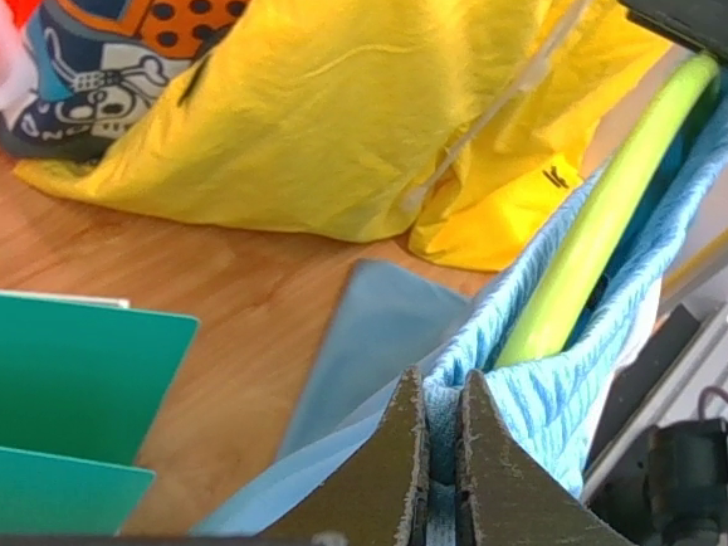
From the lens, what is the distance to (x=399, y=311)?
2.213 feet

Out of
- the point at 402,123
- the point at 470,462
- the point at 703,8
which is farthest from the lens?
the point at 402,123

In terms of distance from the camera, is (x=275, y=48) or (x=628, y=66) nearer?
(x=275, y=48)

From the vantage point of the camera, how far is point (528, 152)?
2.321 feet

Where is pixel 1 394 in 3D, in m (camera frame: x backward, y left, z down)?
(-0.297, 0.125, 0.042)

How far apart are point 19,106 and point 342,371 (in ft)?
0.948

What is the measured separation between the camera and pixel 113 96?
1.730 feet

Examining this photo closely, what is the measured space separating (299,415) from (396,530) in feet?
1.789

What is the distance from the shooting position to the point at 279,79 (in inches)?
17.51

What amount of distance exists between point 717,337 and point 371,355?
0.411 m

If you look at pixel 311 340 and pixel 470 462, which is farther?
pixel 311 340

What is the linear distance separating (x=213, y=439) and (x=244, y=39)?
0.944ft

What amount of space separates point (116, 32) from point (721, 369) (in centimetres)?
65.5

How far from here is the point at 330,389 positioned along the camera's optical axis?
24.85 inches

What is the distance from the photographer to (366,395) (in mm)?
635

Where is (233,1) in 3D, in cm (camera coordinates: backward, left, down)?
(-45.9, 7.0, -14.8)

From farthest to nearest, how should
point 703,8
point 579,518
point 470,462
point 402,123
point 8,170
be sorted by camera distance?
1. point 8,170
2. point 402,123
3. point 703,8
4. point 470,462
5. point 579,518

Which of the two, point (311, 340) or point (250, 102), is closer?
point (250, 102)

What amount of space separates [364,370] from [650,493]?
0.237 meters

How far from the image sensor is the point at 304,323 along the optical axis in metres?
0.660

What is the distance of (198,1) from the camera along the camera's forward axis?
1.502ft

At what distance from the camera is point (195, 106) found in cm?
47.1

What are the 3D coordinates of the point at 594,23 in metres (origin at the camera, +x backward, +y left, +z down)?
(-0.595, -0.172, -0.186)
